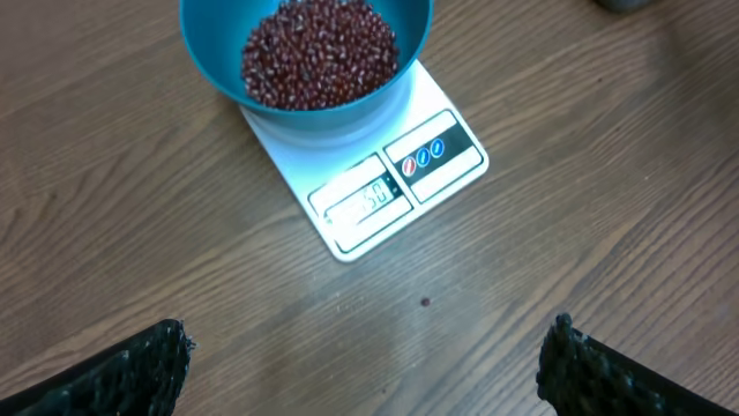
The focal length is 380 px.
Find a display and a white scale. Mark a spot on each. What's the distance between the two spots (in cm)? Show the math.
Display: pixel (373, 197), depth: about 30.3 cm
White scale: pixel (371, 172), depth: about 30.4 cm
Difference in the image plane: about 2.0 cm
Depth difference = 30.4 - 30.3 = 0.1 cm
Distance = sqrt(difference in the image plane^2 + depth difference^2) = sqrt(2.0^2 + 0.1^2) = 2.0 cm
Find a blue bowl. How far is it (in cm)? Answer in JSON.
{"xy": [219, 22], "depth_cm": 27.6}
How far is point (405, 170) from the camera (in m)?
0.306
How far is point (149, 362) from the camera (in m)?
0.081
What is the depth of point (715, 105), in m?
0.344
